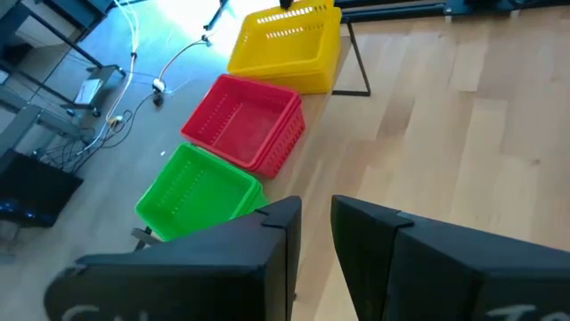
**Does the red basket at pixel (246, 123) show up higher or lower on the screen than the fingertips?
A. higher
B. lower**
A

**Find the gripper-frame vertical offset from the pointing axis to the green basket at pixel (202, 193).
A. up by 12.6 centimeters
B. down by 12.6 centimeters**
B

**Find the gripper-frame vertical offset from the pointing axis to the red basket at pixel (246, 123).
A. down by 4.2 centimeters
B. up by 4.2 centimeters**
A

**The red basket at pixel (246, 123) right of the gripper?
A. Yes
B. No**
B

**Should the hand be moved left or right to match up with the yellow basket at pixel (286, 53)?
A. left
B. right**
A

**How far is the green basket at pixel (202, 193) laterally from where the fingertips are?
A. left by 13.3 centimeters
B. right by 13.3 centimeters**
A

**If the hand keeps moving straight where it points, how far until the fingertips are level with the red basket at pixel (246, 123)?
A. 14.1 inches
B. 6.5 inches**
A

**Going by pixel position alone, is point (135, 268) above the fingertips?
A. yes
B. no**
B

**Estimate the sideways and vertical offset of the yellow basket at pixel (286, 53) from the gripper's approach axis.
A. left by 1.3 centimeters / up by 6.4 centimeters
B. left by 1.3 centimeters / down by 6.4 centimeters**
A

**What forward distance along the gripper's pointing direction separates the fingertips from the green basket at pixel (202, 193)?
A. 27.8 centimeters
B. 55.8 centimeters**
A

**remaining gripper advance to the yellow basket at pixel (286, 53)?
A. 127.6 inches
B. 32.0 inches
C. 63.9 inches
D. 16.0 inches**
D

